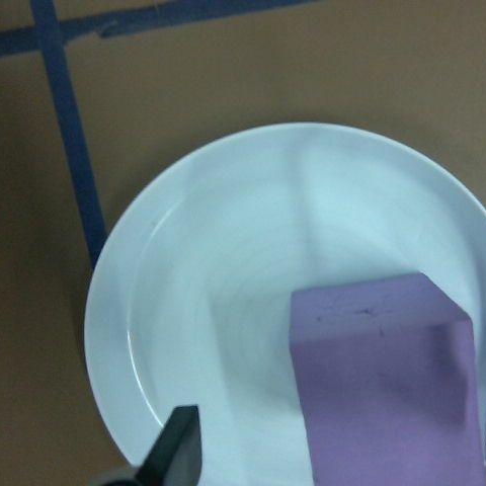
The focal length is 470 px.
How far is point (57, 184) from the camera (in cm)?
20.7
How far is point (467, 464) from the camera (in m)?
0.15
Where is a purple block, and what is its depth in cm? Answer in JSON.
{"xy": [383, 348], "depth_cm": 14.8}
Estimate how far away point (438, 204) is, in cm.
19.4
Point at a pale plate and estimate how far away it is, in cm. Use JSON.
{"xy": [277, 210], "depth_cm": 20.1}
